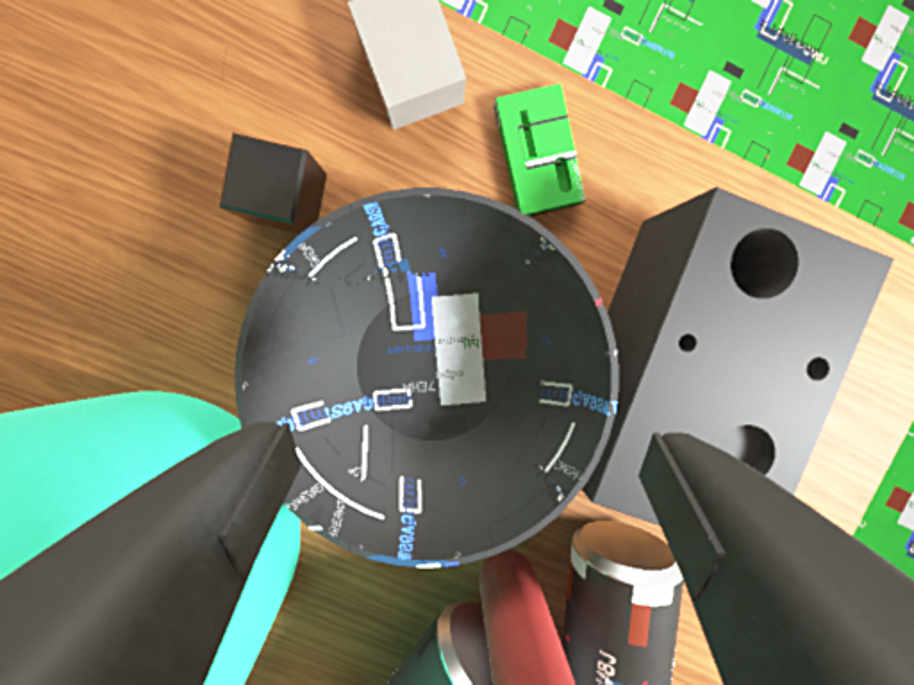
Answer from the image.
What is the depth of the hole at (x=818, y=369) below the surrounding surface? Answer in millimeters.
6
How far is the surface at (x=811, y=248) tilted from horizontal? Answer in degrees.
0
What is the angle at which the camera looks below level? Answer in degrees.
86
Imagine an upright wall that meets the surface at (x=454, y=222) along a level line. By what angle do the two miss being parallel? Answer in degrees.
26
